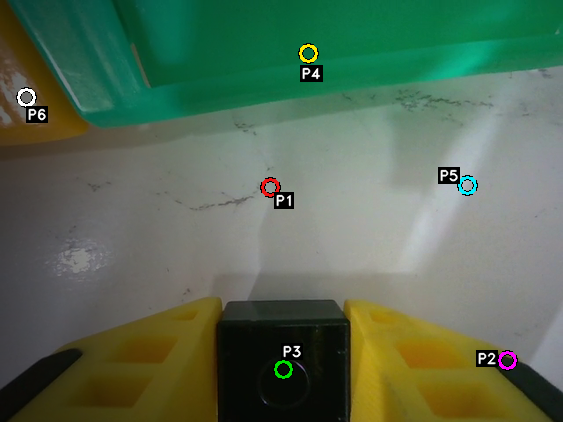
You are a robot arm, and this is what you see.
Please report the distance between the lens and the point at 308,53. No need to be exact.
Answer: 7 cm.
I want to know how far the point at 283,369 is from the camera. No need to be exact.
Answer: 8 cm.
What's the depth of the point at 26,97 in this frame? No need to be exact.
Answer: 6 cm.
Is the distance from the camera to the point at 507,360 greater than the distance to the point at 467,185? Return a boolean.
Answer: False
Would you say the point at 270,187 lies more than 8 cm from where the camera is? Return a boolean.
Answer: True
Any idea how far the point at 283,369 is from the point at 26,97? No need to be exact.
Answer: 8 cm.
